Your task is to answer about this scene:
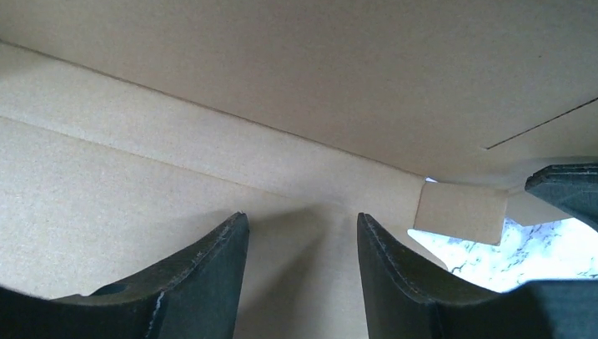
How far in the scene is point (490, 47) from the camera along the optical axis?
8.7 cm

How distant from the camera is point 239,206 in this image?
0.509 ft

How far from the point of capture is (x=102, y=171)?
144 mm

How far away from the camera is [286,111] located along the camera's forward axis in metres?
0.14

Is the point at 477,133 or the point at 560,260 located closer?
the point at 477,133

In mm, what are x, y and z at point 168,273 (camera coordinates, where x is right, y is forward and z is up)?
(-31, 86, -24)

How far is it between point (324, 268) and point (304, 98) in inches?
2.99

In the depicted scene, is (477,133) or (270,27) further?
(477,133)

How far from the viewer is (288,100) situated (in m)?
0.14

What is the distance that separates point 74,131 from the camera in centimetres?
14.4

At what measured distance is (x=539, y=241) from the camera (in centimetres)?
20.0

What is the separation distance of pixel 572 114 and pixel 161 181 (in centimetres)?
14.6

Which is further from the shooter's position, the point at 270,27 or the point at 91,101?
the point at 91,101

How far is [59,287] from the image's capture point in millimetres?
133

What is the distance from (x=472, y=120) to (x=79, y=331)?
0.12 meters

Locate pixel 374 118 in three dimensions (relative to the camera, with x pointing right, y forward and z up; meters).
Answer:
(0.028, 0.133, 0.019)

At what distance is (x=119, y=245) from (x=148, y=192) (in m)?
0.02

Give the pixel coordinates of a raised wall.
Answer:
(320, 63)
